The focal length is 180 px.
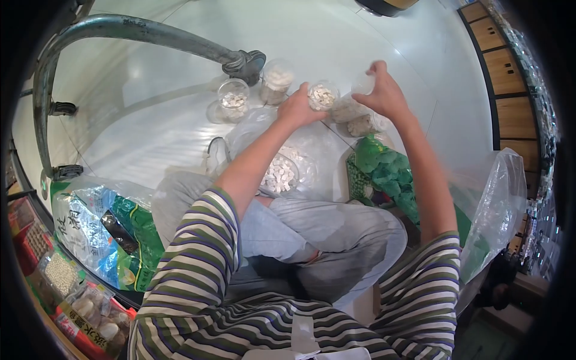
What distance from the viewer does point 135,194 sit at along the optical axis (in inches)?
16.19

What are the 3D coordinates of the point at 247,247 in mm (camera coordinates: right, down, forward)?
(-83, 134, 366)

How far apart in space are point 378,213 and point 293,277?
28.3 centimetres

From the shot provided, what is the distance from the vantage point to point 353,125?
0.528 m

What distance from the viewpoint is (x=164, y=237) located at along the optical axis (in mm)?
292

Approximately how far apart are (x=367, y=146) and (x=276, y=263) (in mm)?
433

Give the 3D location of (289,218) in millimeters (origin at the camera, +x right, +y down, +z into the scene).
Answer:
(6, 84, 448)

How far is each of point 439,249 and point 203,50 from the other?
52.4 centimetres

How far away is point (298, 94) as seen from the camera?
0.404 metres

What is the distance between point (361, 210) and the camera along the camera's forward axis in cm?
43.2

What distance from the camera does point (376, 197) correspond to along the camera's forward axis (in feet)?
1.580

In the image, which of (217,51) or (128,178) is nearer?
(217,51)

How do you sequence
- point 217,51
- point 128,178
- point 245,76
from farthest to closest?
point 128,178, point 245,76, point 217,51

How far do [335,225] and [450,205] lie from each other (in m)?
0.260

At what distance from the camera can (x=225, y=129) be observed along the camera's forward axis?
1.627 ft

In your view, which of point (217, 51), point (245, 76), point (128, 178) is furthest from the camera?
point (128, 178)

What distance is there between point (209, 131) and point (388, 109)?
1.509 ft

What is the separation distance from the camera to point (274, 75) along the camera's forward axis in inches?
15.39

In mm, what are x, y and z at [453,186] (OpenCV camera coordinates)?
(384, 4, 293)

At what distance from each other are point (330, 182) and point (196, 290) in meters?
0.481

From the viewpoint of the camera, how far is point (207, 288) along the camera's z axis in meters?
0.179

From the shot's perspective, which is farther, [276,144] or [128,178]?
[128,178]
